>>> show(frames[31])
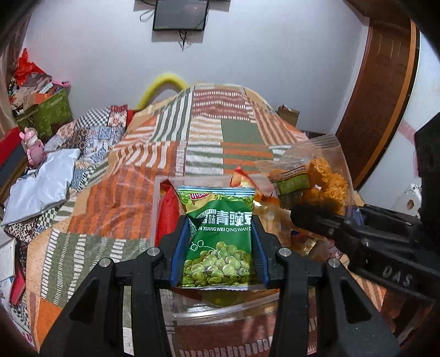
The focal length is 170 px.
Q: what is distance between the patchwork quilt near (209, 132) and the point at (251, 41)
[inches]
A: Close to 50.0 in.
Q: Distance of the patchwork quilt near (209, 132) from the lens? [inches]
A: The camera is 16.6 in from the patchwork quilt near (209, 132).
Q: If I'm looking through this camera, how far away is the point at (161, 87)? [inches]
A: Roughly 48.2 in.
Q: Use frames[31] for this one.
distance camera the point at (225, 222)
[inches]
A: Estimated at 4.2 in.
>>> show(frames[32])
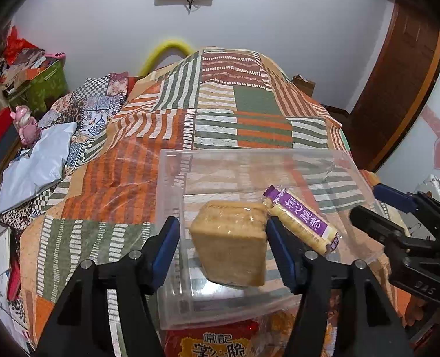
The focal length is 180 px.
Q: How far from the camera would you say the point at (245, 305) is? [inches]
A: The point at (245, 305) sits about 5.8 in away.
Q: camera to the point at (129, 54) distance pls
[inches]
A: Looks like 39.7 in.
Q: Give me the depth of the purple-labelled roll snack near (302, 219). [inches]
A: Looks like 7.5 in.
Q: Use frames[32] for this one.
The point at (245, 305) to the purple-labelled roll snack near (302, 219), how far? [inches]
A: approx 4.6 in
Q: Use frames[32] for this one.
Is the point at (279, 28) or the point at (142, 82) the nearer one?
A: The point at (142, 82) is closer to the camera.
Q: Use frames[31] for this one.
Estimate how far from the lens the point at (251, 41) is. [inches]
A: 42.4 in from the camera.
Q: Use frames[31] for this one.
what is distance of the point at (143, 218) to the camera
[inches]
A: Looks like 9.0 in.
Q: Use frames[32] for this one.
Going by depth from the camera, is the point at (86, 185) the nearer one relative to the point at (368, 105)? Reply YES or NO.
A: YES.
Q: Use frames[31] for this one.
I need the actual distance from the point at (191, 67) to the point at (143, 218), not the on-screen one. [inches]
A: Estimated: 53.9 in.
